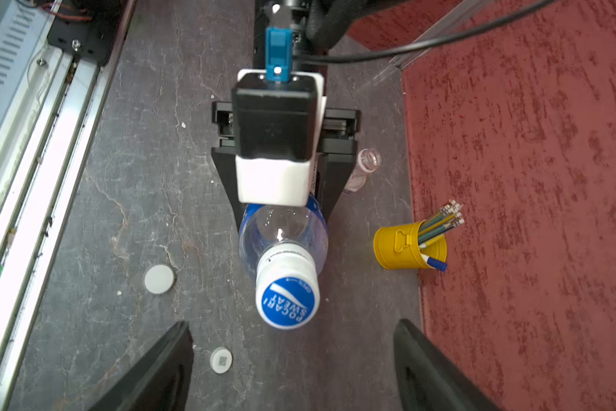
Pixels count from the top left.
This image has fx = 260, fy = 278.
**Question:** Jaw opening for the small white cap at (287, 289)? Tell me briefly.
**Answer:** Probably around 2.8 centimeters.

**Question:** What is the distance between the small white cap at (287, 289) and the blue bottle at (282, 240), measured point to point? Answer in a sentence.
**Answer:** It comes to 3.1 centimeters.

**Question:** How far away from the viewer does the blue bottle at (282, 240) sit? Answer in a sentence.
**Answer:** That's 14.3 centimeters.

